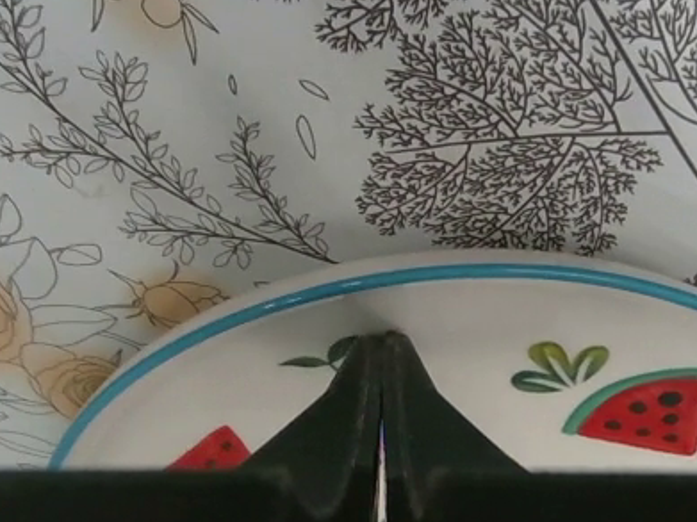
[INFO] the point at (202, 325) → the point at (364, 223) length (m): 0.040
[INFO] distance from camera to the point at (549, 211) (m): 0.139
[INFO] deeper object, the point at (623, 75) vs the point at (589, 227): point at (589, 227)
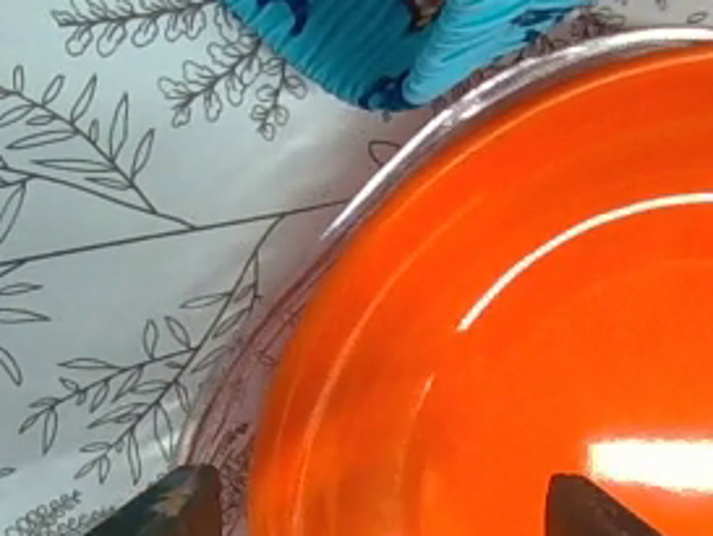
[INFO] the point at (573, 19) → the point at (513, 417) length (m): 0.066
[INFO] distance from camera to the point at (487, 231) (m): 0.161
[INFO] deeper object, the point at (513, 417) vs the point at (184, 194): point at (513, 417)
